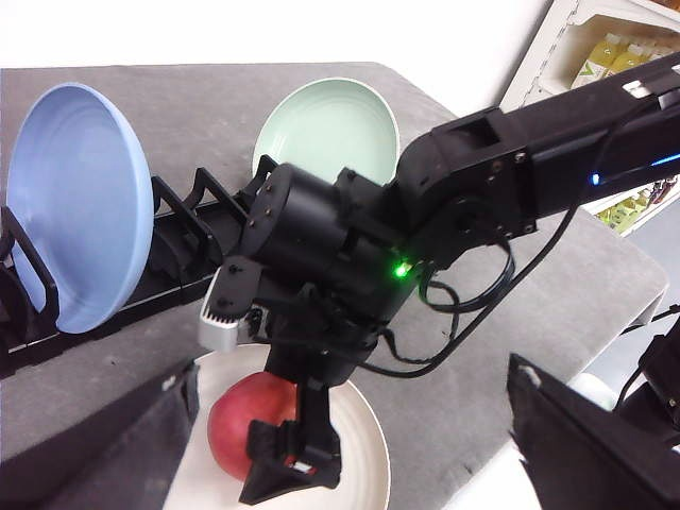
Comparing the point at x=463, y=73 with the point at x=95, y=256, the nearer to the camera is the point at x=95, y=256.
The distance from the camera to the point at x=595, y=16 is 146.3 cm.
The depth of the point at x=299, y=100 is 61.4 cm.
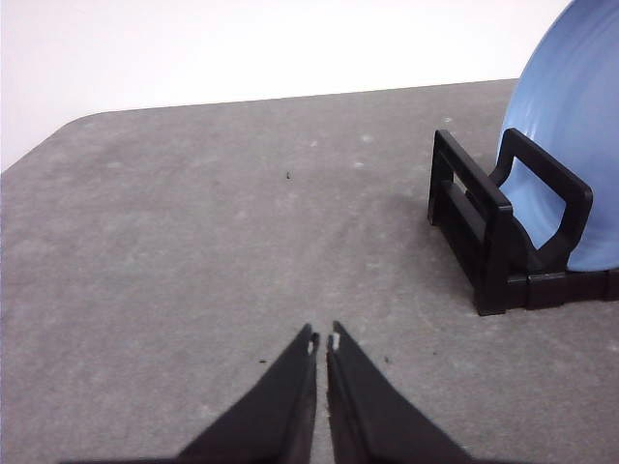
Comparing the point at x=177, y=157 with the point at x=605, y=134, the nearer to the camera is the point at x=605, y=134.
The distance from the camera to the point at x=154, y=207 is 43.0 cm.
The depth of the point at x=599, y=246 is 27.1 cm.
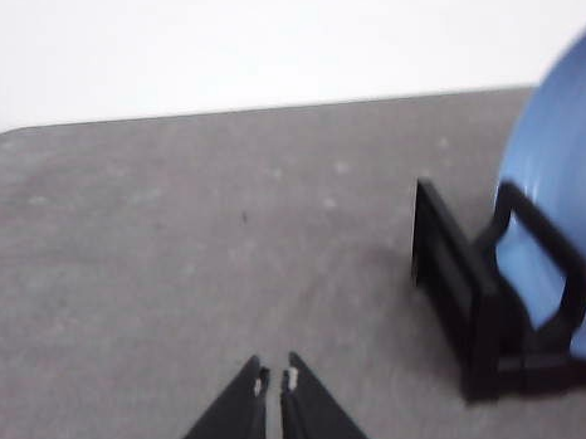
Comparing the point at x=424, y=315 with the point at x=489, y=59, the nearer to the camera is the point at x=424, y=315.
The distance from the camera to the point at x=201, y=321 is 38.6 cm.
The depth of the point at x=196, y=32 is 69.5 cm.
